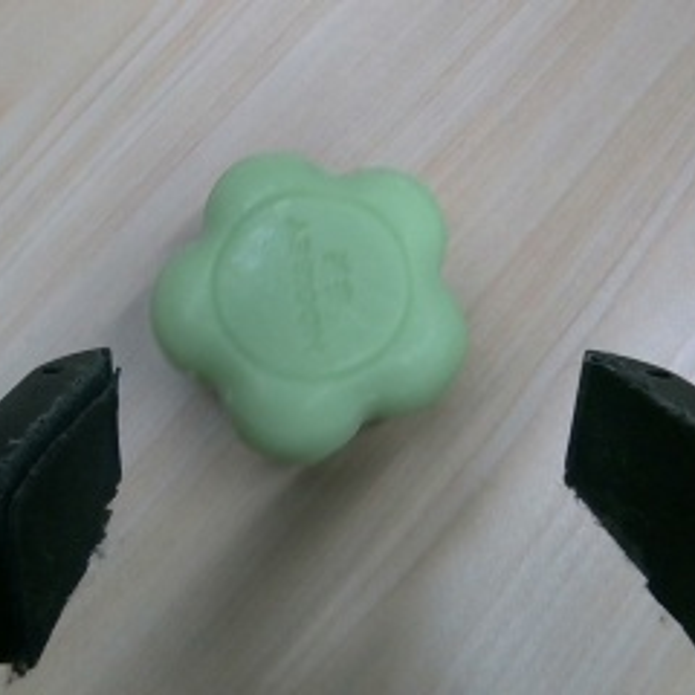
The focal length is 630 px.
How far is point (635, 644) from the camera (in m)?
0.141
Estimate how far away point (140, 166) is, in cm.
16.6
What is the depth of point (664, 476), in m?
0.077
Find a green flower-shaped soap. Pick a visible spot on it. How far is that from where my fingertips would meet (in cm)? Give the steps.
Where the fingertips would meet: at (346, 383), depth: about 11.2 cm
Green flower-shaped soap: at (308, 317), depth: about 12.0 cm
Forward = object depth - fingertip depth = 12.0 - 11.2 = 0.8 cm
Right of the fingertips: about -0.7 cm
Down from the fingertips: about -1.2 cm
Total distance = sqrt(forward^2 + right^2 + down^2) = sqrt(0.8^2 + (-0.7)^2 + (-1.2)^2) = 1.6 cm
